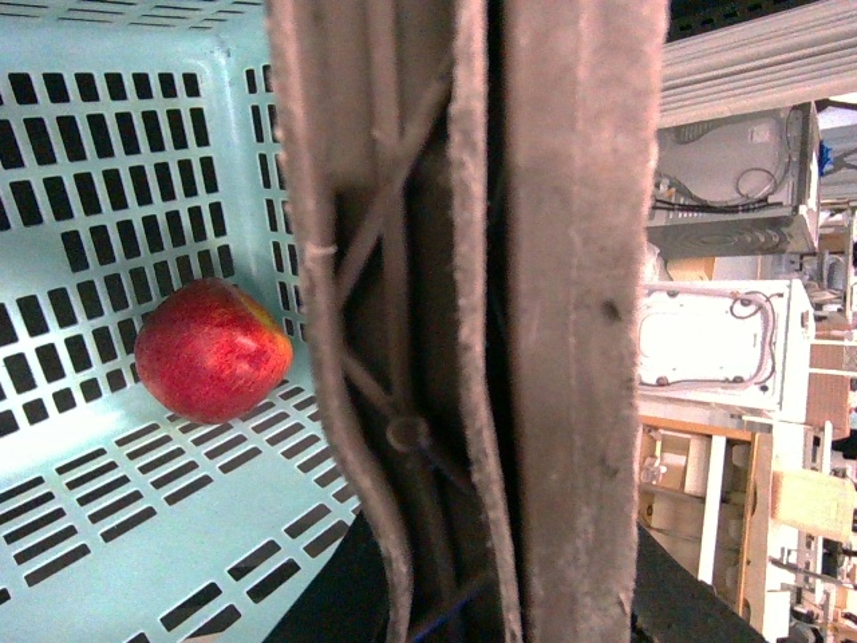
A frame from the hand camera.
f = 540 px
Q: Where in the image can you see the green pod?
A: No green pod in view.
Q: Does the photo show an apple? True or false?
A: True.
